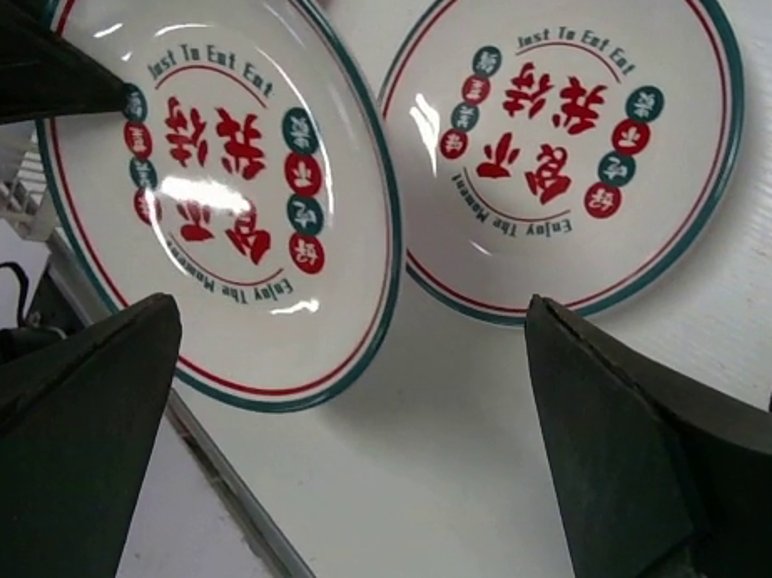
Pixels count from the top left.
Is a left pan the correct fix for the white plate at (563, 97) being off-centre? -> no
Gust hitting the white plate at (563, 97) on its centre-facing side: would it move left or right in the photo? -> right
